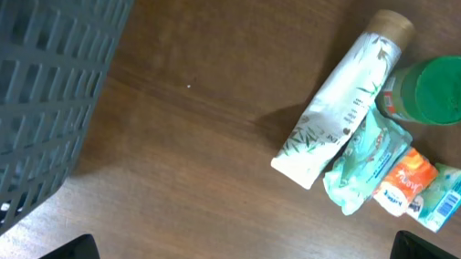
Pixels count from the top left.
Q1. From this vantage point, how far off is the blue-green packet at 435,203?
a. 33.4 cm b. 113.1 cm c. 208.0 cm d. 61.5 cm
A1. a. 33.4 cm

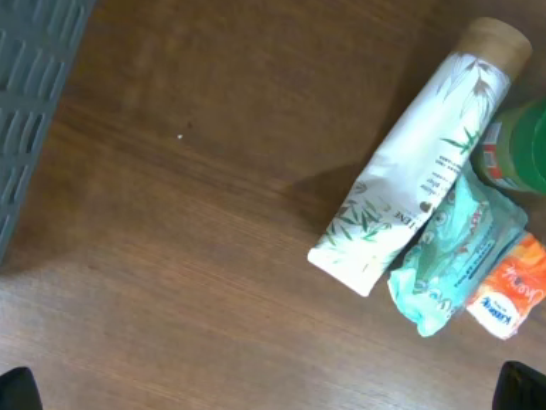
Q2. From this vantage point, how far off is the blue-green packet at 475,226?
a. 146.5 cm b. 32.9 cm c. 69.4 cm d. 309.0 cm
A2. b. 32.9 cm

